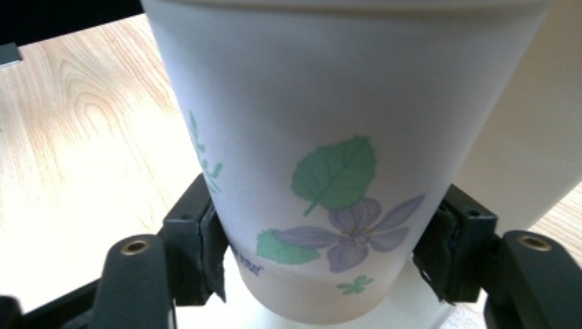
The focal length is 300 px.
Query: I need to know if point (194, 247) is closer than 0.1 m to the camera. (Y/N)
Result: Y
Query: Camera-to-point (201, 236) range? Round it.
Result: 0.07 m
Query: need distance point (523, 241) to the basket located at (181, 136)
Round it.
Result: The camera can't see the basket from here.
Query: what is the distance from camera to point (124, 200) minus the distance to the paper cup located at (323, 170)
Round it.
Result: 0.14 m
